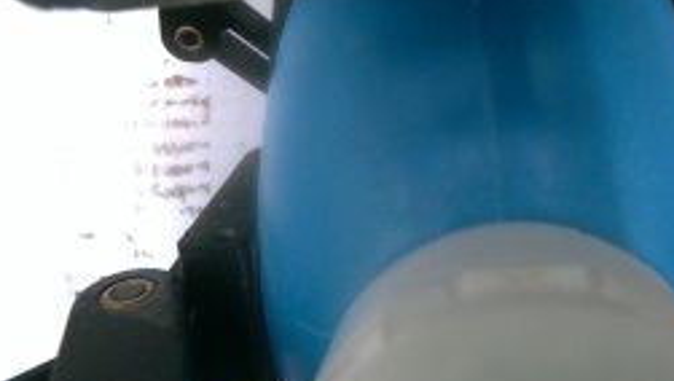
Q: Looking at this photo, what's the depth of point 506,17? No need to be exact.
A: about 7 centimetres
Q: distance point 527,1 and point 508,159
No need to be exact.
A: about 2 centimetres
Q: From the camera, how far is point 527,1? No need to be exact.
A: about 7 centimetres
Q: How much more distant than point 508,159 is point 4,130? No need to be exact.
A: about 25 centimetres
Q: whether point 460,250 is farther from the viewer than point 224,358
Return a boolean.
A: false
Q: depth of point 170,358
No need to be exact.
A: about 7 centimetres
Q: Distance from point 506,17 to point 460,250? No need to be exact.
A: about 3 centimetres
